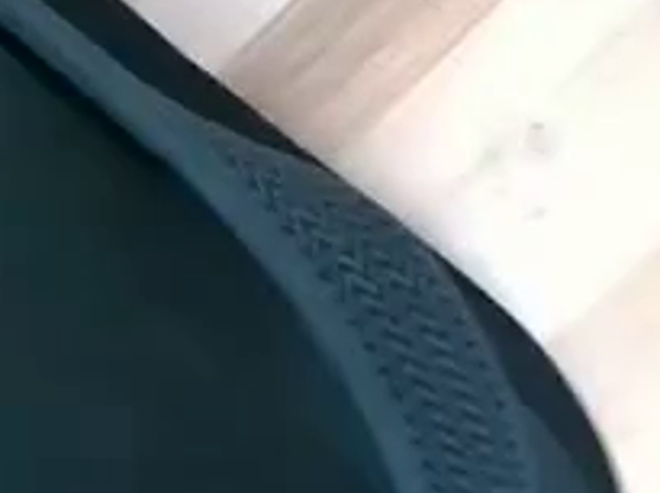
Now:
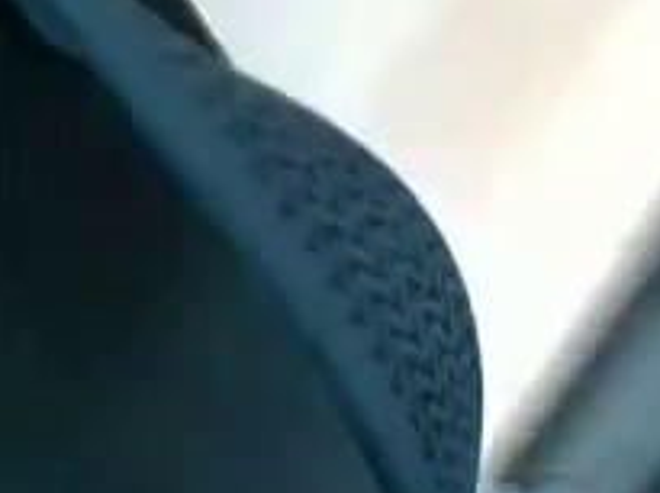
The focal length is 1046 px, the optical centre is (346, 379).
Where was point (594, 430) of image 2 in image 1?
out of view
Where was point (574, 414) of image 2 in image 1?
out of view
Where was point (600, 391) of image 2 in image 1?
out of view
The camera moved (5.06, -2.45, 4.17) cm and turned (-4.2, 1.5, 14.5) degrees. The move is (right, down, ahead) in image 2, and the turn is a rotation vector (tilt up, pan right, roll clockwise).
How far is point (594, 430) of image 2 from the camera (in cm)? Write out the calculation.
Same point in image 1: out of view, so can't triangulate
Depth by eye ≈ 25.4 cm
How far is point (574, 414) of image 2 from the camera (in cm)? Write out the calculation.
Same point in image 1: out of view, so can't triangulate
Depth by eye ≈ 24.8 cm
